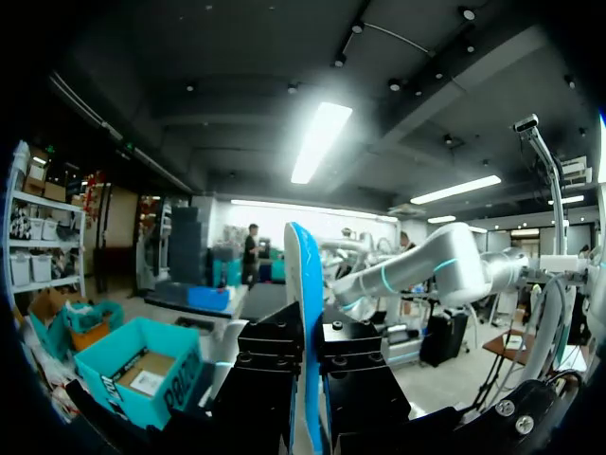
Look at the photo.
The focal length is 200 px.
[INFO] pixel column 204, row 376 camera range (meters): 0.49
[INFO] pixel column 208, row 159 camera depth (meters): 3.85
[INFO] pixel column 387, row 153 to pixel column 465, row 340 dist (meters): 3.23
[INFO] line length pixel column 204, row 376 to pixel column 366, row 201 (meters): 5.21
